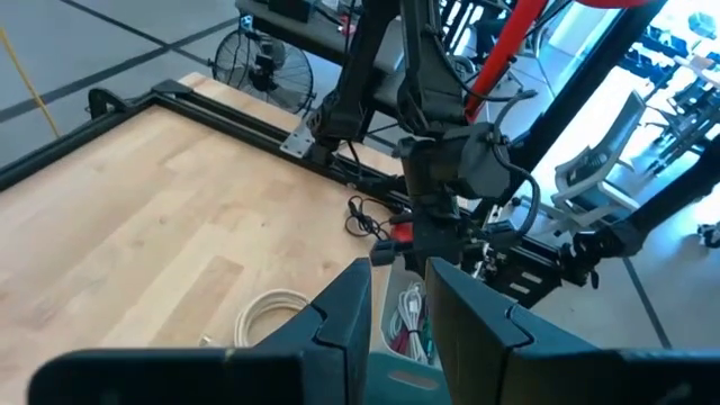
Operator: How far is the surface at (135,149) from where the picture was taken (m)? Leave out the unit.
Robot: 0.653
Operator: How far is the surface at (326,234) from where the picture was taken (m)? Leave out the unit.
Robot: 0.666
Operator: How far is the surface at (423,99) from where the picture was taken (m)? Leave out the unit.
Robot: 0.416
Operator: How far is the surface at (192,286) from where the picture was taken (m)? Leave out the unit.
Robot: 0.506
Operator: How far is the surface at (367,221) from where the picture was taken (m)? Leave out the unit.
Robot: 0.703
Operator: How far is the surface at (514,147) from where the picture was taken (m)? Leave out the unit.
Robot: 0.642
